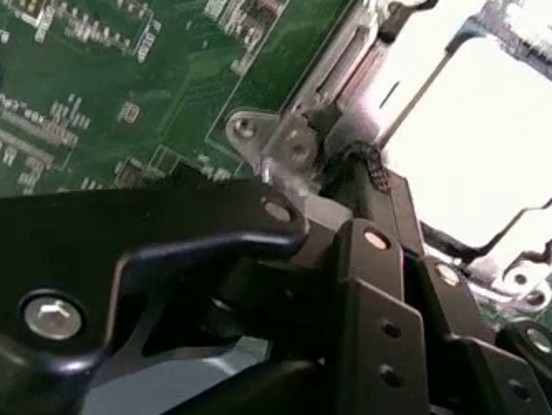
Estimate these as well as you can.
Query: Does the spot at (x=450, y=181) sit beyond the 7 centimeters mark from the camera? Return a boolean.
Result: True
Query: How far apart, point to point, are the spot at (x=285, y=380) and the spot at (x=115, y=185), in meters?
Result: Approximately 0.101 meters
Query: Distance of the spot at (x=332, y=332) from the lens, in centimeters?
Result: Approximately 9.4 centimeters
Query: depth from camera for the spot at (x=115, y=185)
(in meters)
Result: Approximately 0.173 meters
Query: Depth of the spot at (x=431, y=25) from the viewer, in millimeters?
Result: Approximately 140 millimeters
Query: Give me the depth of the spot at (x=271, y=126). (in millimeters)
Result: Approximately 160 millimeters
